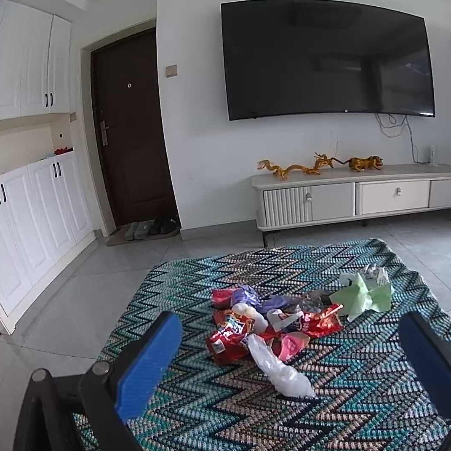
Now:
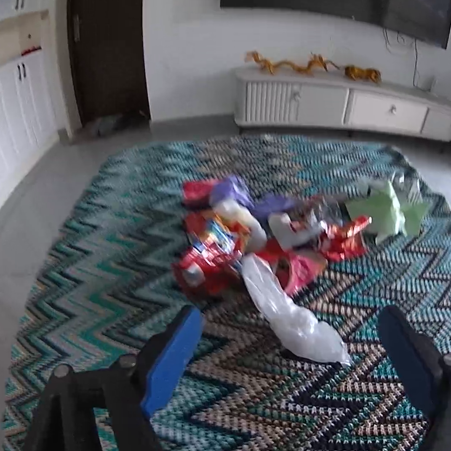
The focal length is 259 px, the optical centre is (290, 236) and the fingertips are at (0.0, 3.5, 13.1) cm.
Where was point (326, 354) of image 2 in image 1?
[301, 392]
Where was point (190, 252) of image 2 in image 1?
[216, 333]
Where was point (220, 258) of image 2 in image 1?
[233, 336]
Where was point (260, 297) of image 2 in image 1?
[260, 359]
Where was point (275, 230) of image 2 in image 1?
[270, 319]
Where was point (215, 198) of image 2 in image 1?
[233, 301]
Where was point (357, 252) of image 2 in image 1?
[334, 329]
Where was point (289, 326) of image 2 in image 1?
[278, 376]
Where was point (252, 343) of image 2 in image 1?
[258, 391]
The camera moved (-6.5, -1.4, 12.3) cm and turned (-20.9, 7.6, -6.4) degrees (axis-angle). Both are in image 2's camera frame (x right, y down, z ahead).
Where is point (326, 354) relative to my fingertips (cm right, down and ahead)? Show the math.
Same point in image 1: (301, 392)
Lens distortion: too large to triangulate
Depth ≈ 18.1 cm
Right of the camera ≈ 2.7 cm
Down from the camera ≈ 8.9 cm
Offset = (right, down, depth) - fingertips = (2.7, 8.9, 18.1) - (0.0, 3.5, 13.1) = (2.7, 5.4, 5.0) cm
Between the fingers? no
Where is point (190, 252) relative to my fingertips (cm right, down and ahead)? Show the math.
Same point in image 1: (216, 333)
Lens distortion: too large to triangulate
Depth ≈ 16.7 cm
Right of the camera ≈ -6.8 cm
Down from the camera ≈ 1.1 cm
Offset = (right, down, depth) - fingertips = (-6.8, 1.1, 16.7) - (0.0, 3.5, 13.1) = (-6.8, -2.4, 3.6) cm
Between the fingers? no
